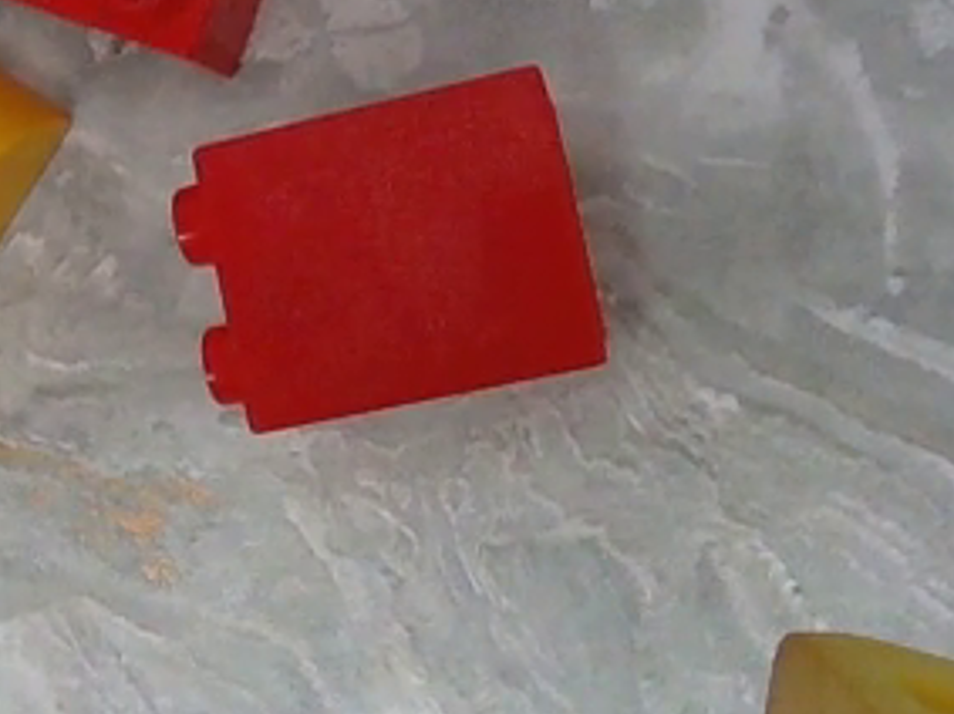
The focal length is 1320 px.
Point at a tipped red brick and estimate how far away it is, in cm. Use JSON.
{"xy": [392, 250], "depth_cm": 13.7}
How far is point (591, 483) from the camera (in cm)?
16.3
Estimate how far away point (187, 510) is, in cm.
17.3
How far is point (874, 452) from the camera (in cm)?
15.7
